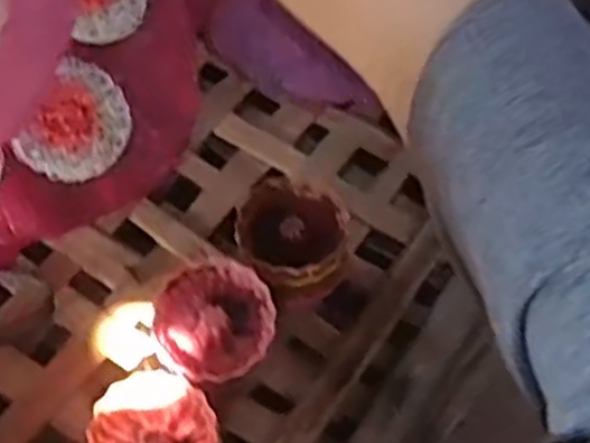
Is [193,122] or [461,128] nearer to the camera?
[461,128]

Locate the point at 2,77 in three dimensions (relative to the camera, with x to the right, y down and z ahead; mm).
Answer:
(-111, -54, 305)

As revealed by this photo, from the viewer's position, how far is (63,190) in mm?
492

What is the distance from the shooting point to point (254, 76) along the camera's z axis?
55.5 centimetres

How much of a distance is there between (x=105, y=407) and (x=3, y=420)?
83mm

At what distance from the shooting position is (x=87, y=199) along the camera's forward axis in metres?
0.49

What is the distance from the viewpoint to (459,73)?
0.29m

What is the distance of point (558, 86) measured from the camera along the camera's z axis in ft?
0.89

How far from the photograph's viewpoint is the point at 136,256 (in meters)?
0.48

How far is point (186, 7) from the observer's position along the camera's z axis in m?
0.55

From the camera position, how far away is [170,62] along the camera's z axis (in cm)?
53.6

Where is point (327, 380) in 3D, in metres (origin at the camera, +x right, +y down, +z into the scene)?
(0.018, 0.091, 0.452)

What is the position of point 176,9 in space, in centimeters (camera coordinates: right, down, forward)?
(-8.1, -14.4, 55.0)

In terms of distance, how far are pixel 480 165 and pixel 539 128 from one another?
0.02 metres

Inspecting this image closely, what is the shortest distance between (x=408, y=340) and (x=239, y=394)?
4.31 inches

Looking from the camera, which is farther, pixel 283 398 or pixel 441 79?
pixel 283 398

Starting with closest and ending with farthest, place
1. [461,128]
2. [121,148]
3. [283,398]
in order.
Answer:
[461,128]
[283,398]
[121,148]

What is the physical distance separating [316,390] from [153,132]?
0.644 ft

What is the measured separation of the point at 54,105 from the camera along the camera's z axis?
50.0 centimetres

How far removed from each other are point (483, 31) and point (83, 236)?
284 mm

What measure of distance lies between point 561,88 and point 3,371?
0.34m

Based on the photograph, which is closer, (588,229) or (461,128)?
(588,229)

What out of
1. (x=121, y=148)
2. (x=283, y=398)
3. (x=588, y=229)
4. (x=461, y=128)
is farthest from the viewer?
(x=121, y=148)
